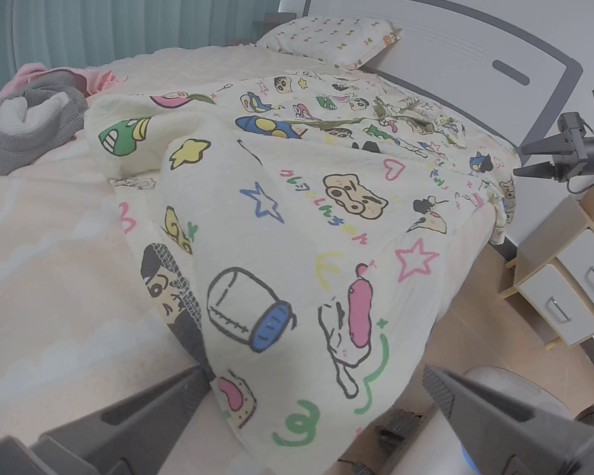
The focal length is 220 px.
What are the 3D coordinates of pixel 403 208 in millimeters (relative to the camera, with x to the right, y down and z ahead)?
(76, -22, 149)

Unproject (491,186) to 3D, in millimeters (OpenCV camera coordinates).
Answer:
(253, -75, 230)

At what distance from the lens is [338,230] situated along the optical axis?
0.12 metres

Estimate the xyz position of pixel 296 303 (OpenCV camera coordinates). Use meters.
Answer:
(0.000, 0.024, 0.078)

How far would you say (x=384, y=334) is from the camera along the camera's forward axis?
87 mm

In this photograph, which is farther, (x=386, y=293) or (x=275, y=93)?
(x=275, y=93)

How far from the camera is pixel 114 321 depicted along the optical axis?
0.08 meters

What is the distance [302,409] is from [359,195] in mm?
130

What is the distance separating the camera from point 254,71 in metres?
0.44

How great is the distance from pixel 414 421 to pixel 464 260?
32.7 cm

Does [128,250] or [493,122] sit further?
[493,122]

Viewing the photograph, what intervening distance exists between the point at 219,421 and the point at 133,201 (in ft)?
0.39

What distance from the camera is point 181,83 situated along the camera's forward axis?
1.031ft

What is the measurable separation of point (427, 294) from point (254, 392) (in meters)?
0.09

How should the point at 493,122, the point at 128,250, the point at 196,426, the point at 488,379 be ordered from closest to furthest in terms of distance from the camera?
the point at 196,426 < the point at 128,250 < the point at 488,379 < the point at 493,122

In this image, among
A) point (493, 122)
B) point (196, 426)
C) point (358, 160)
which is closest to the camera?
point (196, 426)

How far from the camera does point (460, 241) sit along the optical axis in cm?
15.4

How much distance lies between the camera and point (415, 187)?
173mm

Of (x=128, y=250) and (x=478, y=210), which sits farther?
(x=478, y=210)

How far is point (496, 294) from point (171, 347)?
3.373 ft

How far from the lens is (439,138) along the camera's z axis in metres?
0.30

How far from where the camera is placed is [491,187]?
8.96 inches

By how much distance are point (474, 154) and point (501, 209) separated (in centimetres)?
10.0
